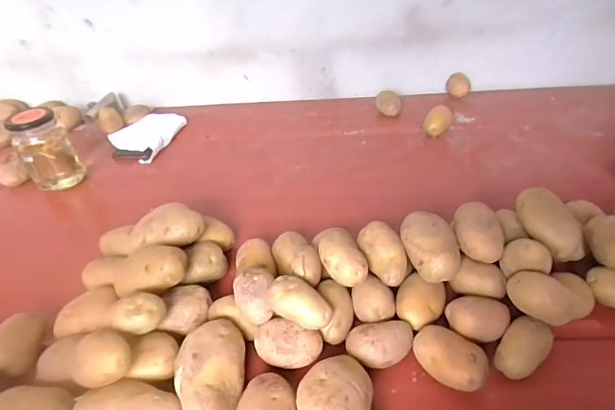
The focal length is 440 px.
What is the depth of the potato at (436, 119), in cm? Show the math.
Opposite edges: (424, 131), (451, 110)
True size ≈ 6.5 cm
Size in the image = √((451 - 424)² + (131 - 110)²) = 34 px
Distance = focal length × true size / size in the image = 440 × 6.5 / 34 = 84.1 cm
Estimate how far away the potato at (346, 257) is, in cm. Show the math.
Opposite edges: (324, 231), (356, 284)
True size ≈ 7.0 cm
Size in the image = √((356 - 324)² + (284 - 231)²) = 62 px
Distance = focal length × true size / size in the image = 440 × 7.0 / 62 = 49.7 cm
